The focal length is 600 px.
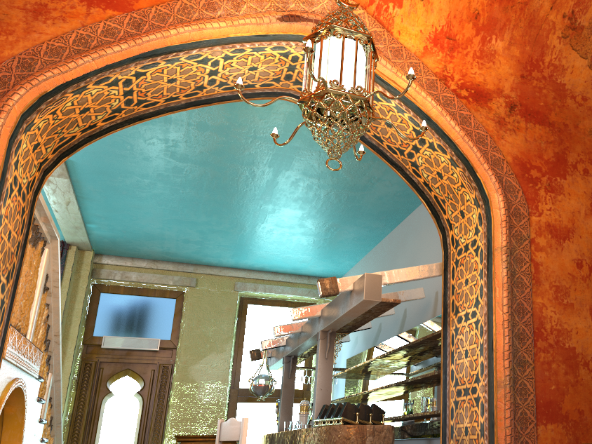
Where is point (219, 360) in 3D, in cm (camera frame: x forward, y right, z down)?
(1191, -135, 262)

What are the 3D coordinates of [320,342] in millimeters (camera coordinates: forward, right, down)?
(6982, 295, 1387)

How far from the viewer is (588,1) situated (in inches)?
212

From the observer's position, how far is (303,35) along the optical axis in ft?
17.5

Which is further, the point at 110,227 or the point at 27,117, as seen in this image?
the point at 110,227

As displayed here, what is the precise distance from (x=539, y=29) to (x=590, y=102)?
946 millimetres

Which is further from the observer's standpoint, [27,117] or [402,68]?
[402,68]

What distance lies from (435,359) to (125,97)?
4.38 m

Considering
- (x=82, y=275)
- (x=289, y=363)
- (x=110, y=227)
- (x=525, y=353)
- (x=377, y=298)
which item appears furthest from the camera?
(x=82, y=275)

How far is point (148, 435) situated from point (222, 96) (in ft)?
24.8

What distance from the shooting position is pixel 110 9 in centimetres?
497

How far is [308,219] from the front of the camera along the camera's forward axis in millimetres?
9615

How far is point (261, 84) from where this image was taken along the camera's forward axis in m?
6.02

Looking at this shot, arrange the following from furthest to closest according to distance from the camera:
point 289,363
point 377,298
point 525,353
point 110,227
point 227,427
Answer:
point 110,227 > point 289,363 > point 227,427 > point 377,298 > point 525,353

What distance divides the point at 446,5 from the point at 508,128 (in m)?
1.23

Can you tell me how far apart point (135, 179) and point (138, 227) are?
6.49 ft

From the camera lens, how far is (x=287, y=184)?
333 inches

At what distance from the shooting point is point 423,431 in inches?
283

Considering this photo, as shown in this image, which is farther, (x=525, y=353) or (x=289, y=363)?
(x=289, y=363)

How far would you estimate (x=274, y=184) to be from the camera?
8.47m

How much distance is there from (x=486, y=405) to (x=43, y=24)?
14.2 ft

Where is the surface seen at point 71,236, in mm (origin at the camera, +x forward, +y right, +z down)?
(11120, -3510, 280)

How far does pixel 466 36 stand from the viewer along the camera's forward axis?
5452 mm
